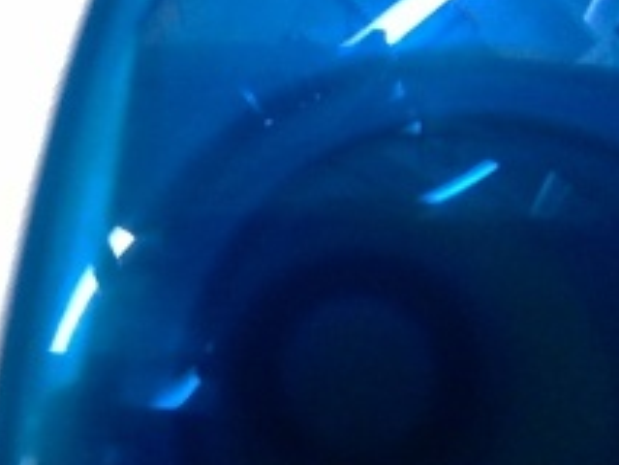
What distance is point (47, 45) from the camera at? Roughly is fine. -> 21 centimetres.
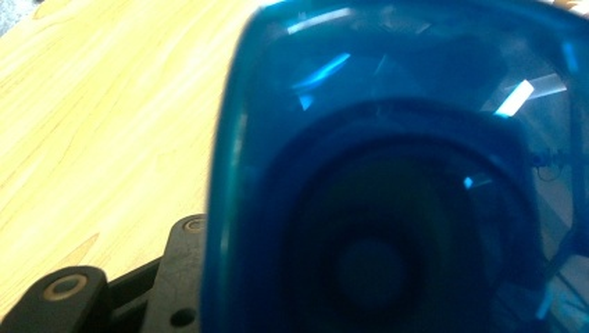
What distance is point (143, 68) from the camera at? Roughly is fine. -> 25 centimetres.
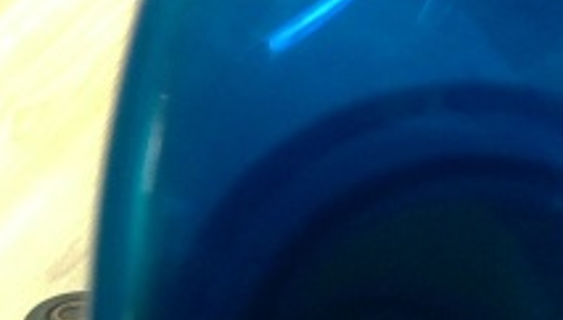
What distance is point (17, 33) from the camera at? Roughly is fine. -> 26 centimetres.
